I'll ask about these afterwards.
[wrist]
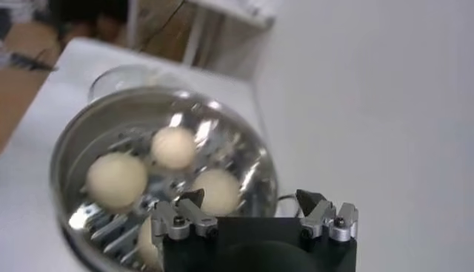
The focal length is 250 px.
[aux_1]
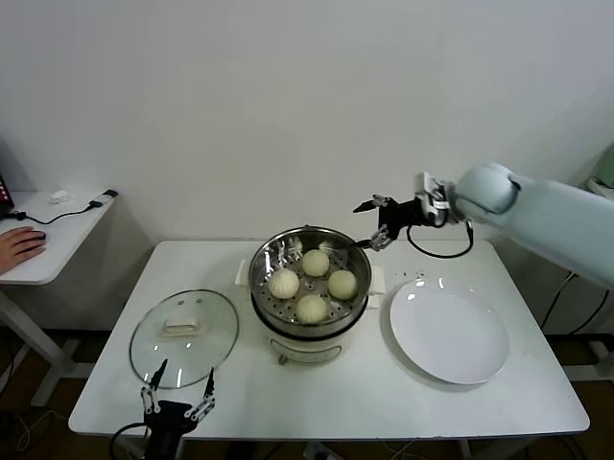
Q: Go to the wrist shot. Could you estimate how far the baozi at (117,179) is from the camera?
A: ~318mm
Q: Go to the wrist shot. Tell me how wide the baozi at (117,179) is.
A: ~75mm
